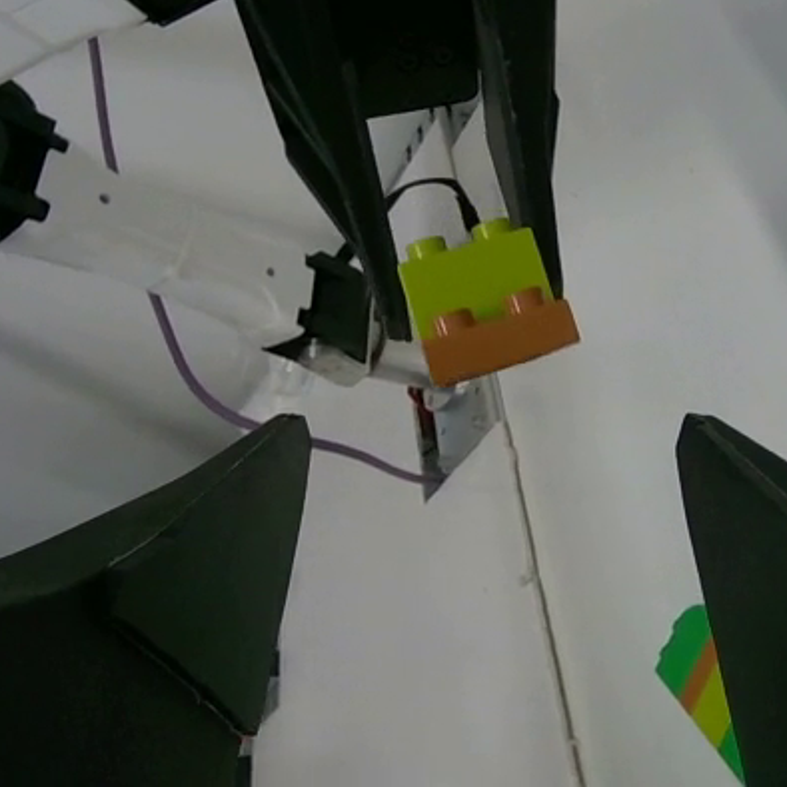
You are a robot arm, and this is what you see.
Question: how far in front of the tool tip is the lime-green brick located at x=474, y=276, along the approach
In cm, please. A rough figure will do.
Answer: around 4 cm

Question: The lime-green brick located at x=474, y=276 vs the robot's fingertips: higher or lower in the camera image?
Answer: higher

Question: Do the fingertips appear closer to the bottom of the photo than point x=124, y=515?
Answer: no

